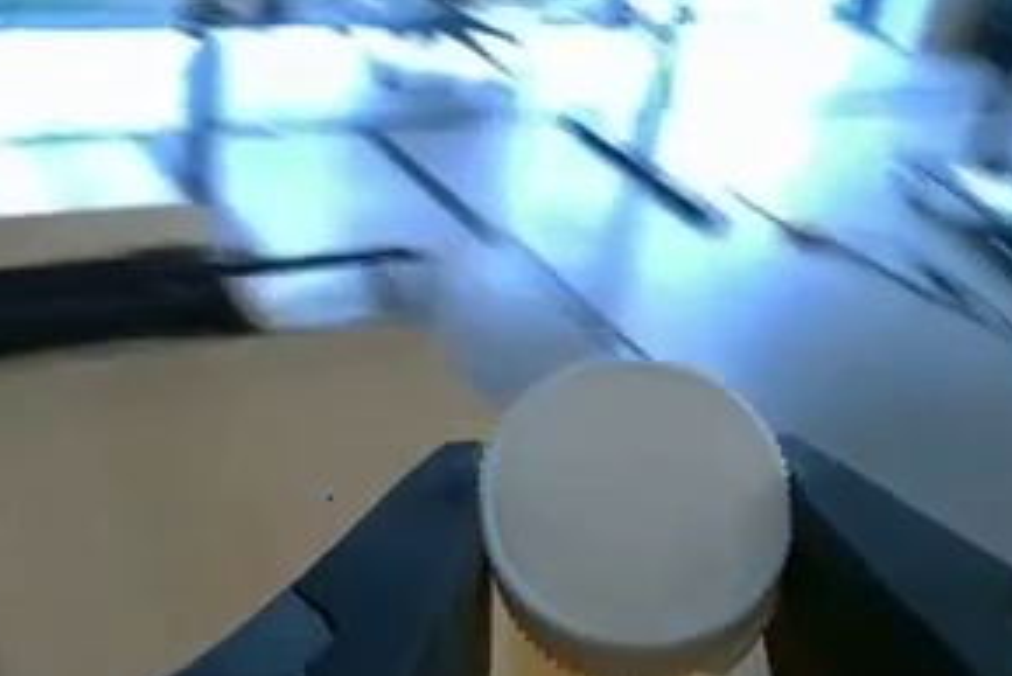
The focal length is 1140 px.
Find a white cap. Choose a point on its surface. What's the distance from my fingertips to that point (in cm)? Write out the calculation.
Where the fingertips would meet: pixel (637, 488), depth ≈ 10.9 cm
White cap: pixel (628, 471), depth ≈ 9.2 cm
Forward = object depth − fingertip depth = 9.2 − 10.9 = -1.7 cm
Right of the fingertips ≈ -0.2 cm
Down from the fingertips ≈ -0.4 cm
Distance = √(forward² + right² + down²) = √((-1.7)² + (-0.2)² + (-0.4)²) = 1.8 cm
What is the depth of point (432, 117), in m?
3.449
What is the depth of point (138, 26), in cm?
339.1
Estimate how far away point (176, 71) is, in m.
3.302
